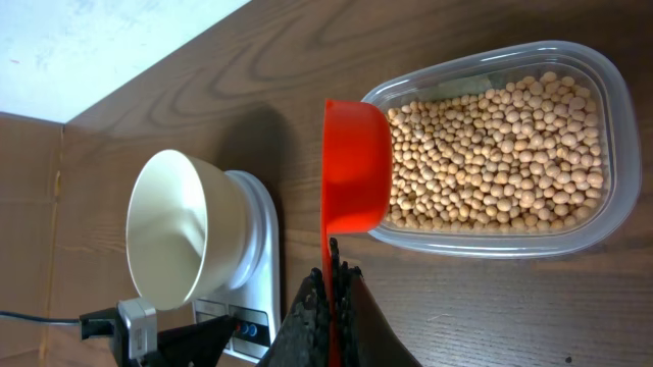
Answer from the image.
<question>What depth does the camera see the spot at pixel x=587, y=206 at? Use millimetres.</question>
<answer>Roughly 173 mm.</answer>
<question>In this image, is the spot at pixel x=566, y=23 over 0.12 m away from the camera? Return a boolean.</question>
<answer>true</answer>
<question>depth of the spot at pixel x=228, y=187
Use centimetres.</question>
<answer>That's 34.3 cm.</answer>
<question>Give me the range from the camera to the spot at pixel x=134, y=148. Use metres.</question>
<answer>Somewhere near 0.636 m.</answer>
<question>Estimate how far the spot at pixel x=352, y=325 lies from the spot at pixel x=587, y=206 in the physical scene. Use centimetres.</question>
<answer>Estimated: 17.2 cm.</answer>
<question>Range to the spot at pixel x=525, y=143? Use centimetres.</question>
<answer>The camera is 19.7 cm from the spot at pixel x=525, y=143.</answer>
